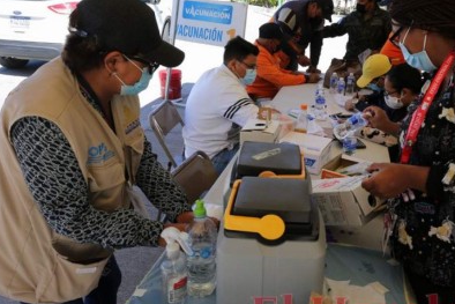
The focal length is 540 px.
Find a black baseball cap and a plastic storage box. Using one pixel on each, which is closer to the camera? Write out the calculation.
Black baseball cap: pixel (125, 28), depth ≈ 131.7 cm
Plastic storage box: pixel (268, 260), depth ≈ 118.4 cm
Compare the depths: 118.4 < 131.7
Closer to the camera: plastic storage box
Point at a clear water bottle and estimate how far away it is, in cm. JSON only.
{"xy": [201, 253], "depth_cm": 140.3}
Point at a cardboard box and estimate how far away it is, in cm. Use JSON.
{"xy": [344, 201], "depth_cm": 156.3}
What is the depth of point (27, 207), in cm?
134.2
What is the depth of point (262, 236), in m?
1.176
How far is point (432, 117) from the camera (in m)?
1.380
